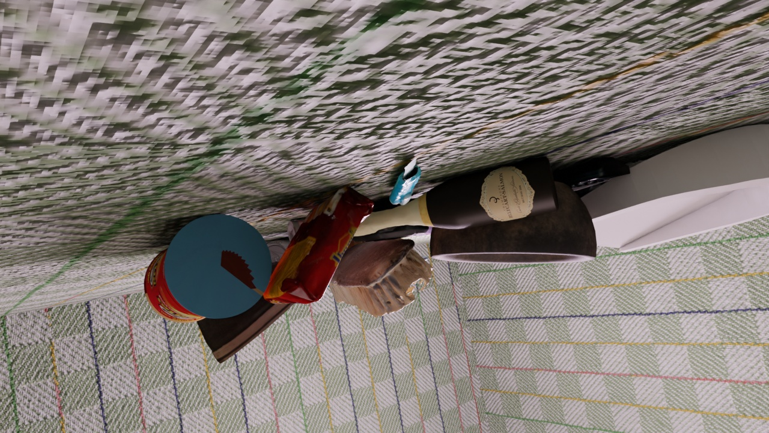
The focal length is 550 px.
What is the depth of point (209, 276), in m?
0.476
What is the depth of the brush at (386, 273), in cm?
67.5
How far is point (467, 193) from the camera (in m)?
0.456
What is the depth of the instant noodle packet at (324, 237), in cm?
45.5
